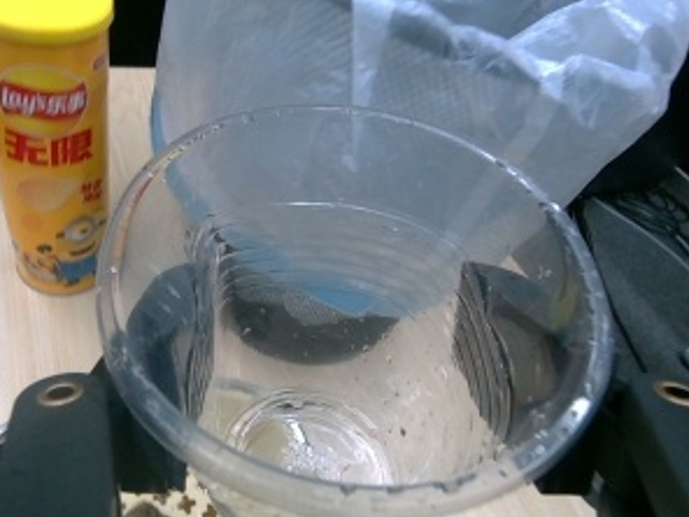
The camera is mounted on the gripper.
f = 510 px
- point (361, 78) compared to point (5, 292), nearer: point (361, 78)
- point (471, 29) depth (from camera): 17.9 cm
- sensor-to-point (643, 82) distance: 20.2 cm
